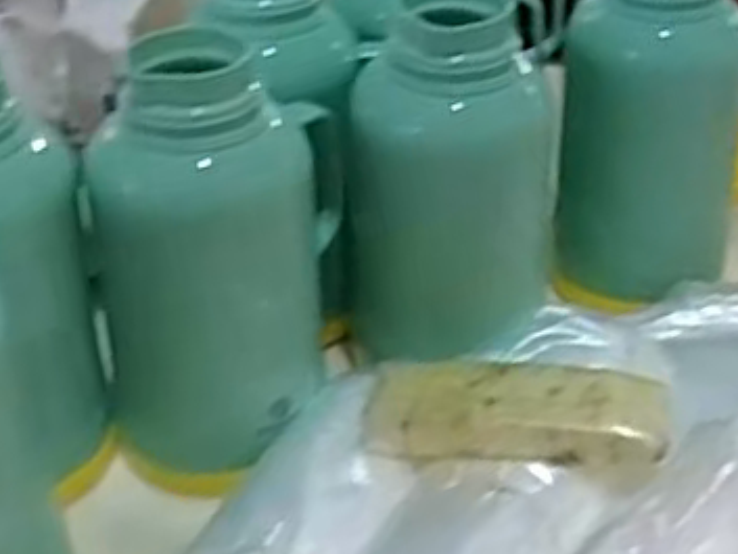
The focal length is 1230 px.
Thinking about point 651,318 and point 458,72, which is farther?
point 651,318

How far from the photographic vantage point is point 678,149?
862mm

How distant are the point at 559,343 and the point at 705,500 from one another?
0.199m

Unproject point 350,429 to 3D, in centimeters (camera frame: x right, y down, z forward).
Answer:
(-1.1, 9.0, 73.2)

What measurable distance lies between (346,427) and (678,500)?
21.4 cm

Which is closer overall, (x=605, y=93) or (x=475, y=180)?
(x=475, y=180)

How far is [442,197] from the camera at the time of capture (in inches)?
30.98

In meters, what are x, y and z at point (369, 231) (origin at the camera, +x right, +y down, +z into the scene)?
(0.000, -0.030, 0.805)

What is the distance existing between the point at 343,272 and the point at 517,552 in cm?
26.2

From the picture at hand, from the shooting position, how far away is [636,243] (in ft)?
2.938

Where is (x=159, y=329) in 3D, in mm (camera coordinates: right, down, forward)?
(-122, 30, 730)

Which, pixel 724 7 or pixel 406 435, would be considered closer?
pixel 406 435

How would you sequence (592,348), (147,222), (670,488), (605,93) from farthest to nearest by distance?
(605,93) → (592,348) → (147,222) → (670,488)

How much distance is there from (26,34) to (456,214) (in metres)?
0.310

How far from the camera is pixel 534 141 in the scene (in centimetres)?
77.3

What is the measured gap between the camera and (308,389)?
771mm

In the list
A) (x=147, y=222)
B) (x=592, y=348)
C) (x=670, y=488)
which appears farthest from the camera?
(x=592, y=348)

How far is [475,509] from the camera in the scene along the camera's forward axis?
2.211 ft

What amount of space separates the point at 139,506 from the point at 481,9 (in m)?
0.365

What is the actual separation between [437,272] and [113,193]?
0.229 metres

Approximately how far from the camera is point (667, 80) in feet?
2.766

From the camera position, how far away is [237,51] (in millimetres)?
684

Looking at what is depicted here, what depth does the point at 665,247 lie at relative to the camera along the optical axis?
889 millimetres
